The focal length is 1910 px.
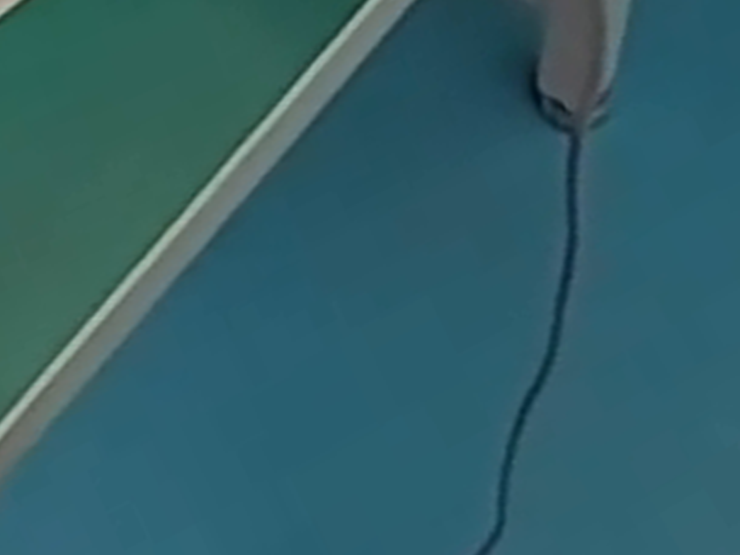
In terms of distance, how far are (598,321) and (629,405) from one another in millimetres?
65

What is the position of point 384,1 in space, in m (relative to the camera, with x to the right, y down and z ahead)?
(0.004, -0.070, 0.481)

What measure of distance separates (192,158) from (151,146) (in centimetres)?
1.2

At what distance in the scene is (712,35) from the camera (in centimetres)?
142.4

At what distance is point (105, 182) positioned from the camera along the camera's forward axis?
46.1 cm

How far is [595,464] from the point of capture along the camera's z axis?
138.7 cm

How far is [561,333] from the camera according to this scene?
138.2 cm

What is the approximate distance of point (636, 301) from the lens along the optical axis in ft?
4.379

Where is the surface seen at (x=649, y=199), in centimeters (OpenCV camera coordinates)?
(18.8, -5.2, 127.7)

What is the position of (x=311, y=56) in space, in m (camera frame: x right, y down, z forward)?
(-0.014, -0.055, 0.471)

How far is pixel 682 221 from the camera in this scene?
1.292 metres

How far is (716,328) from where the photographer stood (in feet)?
4.432

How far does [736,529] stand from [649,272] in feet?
0.631

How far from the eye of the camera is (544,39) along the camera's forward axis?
4.217ft

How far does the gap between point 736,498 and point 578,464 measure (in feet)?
0.390

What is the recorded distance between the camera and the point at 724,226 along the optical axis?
1.290 metres
